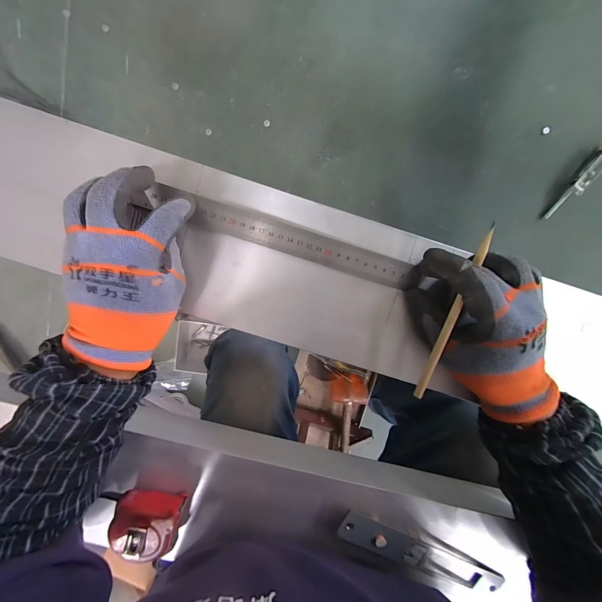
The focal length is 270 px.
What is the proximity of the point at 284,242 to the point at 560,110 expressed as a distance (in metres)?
1.065

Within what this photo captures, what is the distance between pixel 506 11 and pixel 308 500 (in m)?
1.258

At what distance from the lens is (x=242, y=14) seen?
0.775 metres

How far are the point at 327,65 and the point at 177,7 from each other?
1.511 feet

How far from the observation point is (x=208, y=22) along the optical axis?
77.9 centimetres

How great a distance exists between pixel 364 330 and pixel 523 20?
111.8 cm

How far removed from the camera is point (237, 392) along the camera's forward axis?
38.0 cm

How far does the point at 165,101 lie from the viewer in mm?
803

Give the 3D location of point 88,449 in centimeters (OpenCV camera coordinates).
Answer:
(-18.6, 13.0, 23.6)

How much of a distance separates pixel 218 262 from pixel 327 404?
685 mm

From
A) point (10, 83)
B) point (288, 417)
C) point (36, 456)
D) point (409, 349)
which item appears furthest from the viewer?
point (10, 83)

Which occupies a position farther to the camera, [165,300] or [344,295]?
[344,295]

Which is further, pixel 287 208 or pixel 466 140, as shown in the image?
pixel 466 140

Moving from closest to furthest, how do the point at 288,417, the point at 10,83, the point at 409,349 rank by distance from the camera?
the point at 409,349, the point at 288,417, the point at 10,83

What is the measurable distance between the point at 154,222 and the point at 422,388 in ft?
0.908

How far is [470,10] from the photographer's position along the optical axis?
29.45 inches

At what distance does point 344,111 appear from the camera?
0.799m

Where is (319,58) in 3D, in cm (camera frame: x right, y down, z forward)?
(5.4, -69.3, 77.4)

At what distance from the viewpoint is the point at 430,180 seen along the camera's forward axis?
821 millimetres

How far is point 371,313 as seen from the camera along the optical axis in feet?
0.935

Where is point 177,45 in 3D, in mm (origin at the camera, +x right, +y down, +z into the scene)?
(-357, -741, 784)

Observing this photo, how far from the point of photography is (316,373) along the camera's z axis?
823 millimetres

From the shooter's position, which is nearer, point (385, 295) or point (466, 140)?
point (385, 295)
